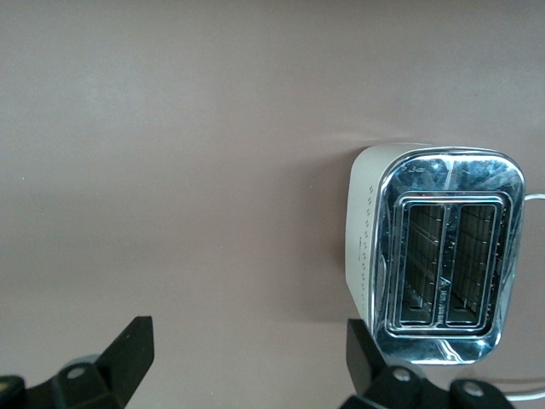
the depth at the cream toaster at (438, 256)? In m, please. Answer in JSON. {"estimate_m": 0.353}
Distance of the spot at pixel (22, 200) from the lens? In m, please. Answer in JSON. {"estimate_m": 0.535}
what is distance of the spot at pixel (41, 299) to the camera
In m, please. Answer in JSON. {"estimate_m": 0.572}
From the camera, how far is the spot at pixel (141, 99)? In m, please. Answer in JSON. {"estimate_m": 0.495}
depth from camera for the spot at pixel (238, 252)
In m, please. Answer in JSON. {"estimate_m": 0.543}
